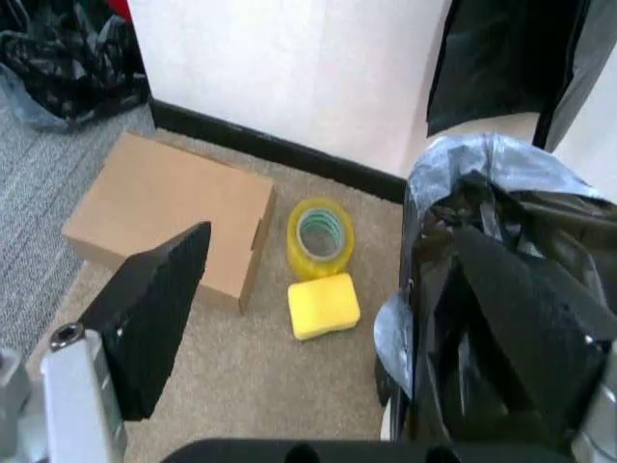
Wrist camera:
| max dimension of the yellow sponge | 4.5 inches. |
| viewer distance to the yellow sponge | 20.5 inches. |
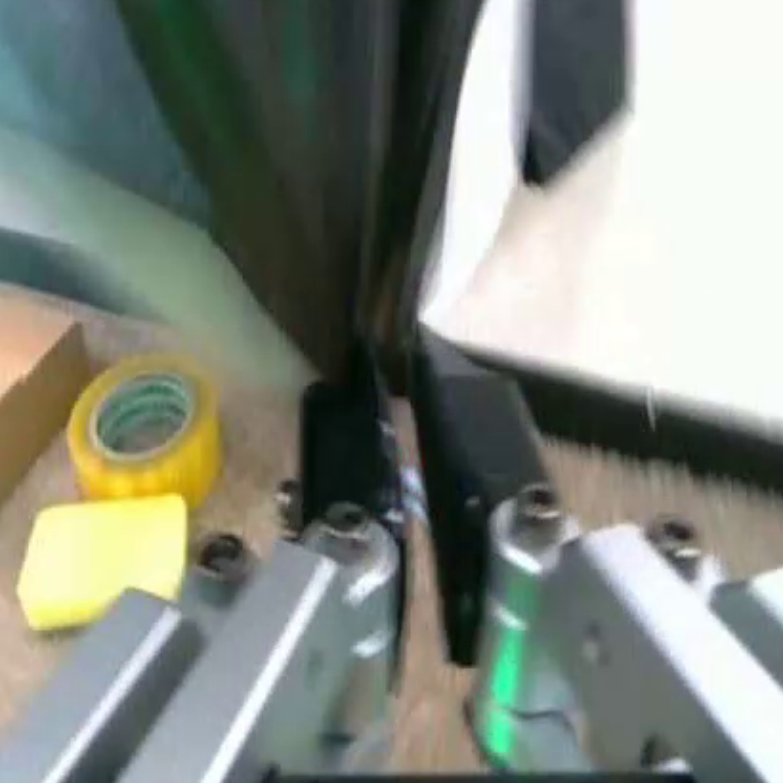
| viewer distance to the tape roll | 21.4 inches. |
